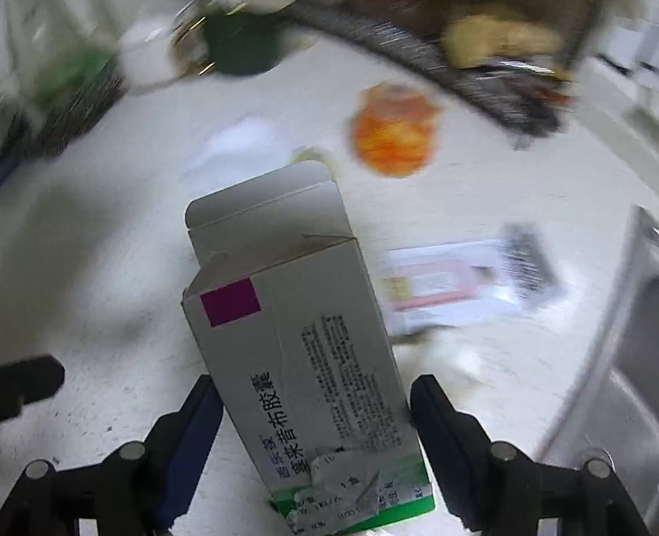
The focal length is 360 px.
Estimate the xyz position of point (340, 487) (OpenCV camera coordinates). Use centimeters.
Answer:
(0.4, 6.9, 9.6)

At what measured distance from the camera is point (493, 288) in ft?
0.67

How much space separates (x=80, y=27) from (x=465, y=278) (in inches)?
15.60

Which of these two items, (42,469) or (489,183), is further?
(489,183)

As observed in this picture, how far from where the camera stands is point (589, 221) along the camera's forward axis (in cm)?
23.2

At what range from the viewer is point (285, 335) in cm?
9.3

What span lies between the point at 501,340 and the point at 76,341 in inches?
10.83

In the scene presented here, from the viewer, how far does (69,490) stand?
53mm

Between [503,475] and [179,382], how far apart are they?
0.567 feet

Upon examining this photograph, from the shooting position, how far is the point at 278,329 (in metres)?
0.09

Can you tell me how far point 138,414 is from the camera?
6.68 inches

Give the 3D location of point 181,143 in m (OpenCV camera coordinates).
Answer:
(-0.126, -0.109, 0.270)

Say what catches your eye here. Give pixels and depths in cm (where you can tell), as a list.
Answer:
- grey-white medicine box [310, 334]: 9.3 cm
- clear plastic packet [460, 282]

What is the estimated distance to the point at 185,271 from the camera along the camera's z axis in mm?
212

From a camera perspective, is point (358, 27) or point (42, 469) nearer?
point (42, 469)

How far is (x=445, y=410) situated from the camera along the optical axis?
0.09 metres

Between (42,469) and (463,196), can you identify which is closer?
(42,469)

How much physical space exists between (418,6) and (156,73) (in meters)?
0.28
